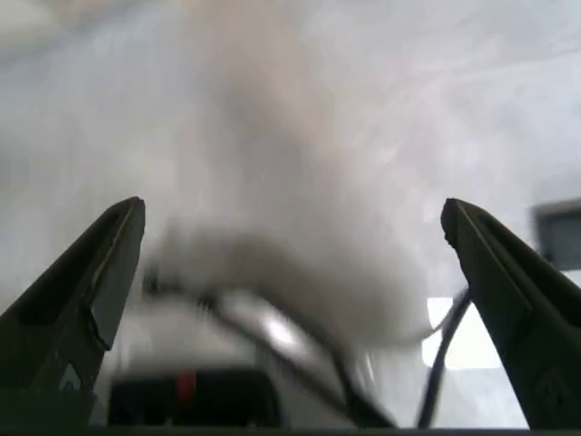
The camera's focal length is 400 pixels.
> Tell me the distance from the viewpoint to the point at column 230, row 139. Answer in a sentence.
The estimated depth of the point at column 230, row 139 from the camera is 31.7 in.
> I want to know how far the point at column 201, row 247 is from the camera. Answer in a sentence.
The point at column 201, row 247 appears at a camera distance of 32.2 in.
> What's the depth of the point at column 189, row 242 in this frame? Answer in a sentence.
In camera coordinates, the point at column 189, row 242 has a depth of 32.4 in.
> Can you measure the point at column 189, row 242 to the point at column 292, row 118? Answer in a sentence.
A string stretched from the point at column 189, row 242 to the point at column 292, row 118 would measure 13.1 in.
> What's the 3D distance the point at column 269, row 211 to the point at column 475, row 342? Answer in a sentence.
The straight-line distance between the point at column 269, row 211 and the point at column 475, row 342 is 17.3 in.
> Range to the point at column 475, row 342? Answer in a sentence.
The point at column 475, row 342 sits 28.0 in from the camera.
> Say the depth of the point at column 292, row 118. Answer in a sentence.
The range from the camera to the point at column 292, row 118 is 30.6 in.
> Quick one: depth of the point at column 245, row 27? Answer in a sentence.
The distance between the lens and the point at column 245, row 27 is 31.8 in.
